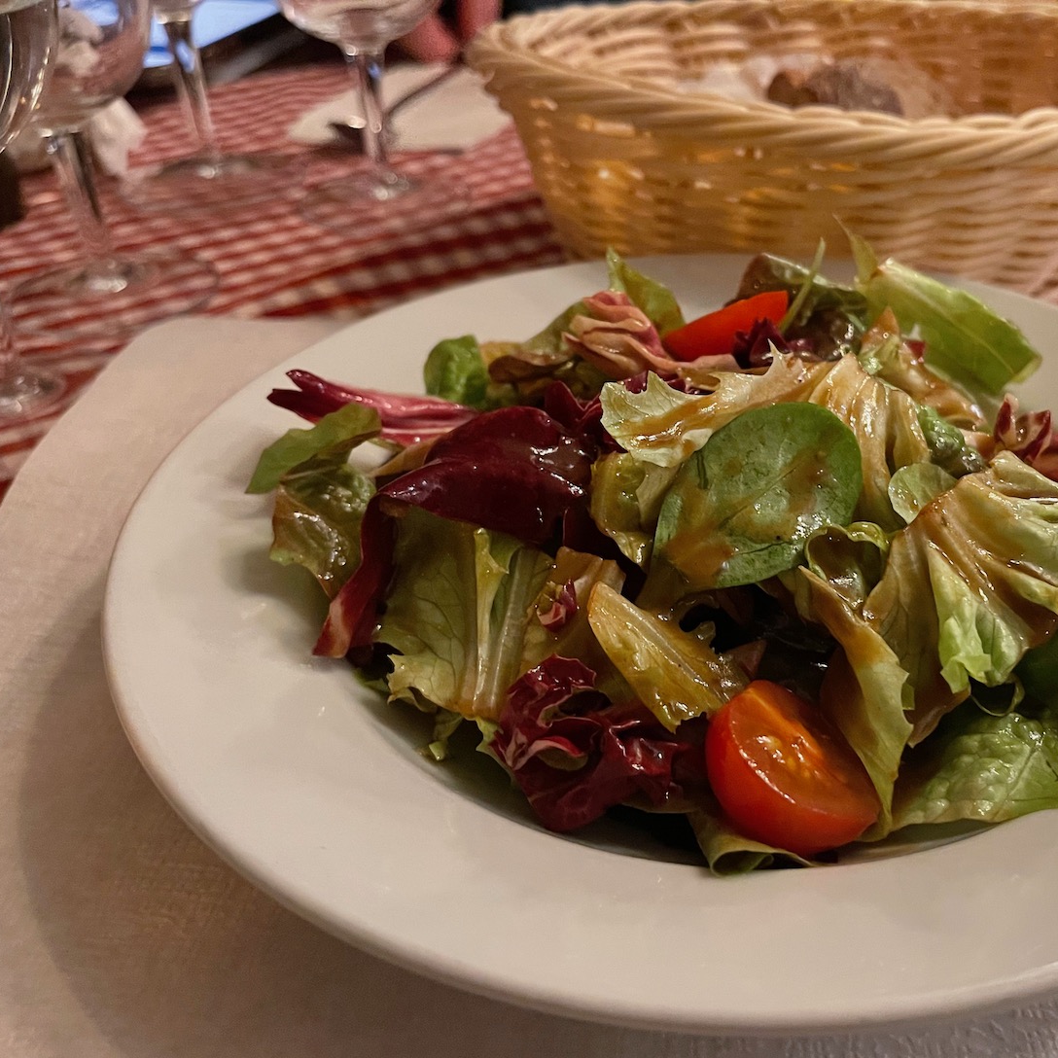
Quick check: width of the halved cherry tomato at (786, 772)?
Around 2.7 centimetres.
Could you estimate how far the halved cherry tomato at (786, 772) is from the camera?
Around 26.5 centimetres.
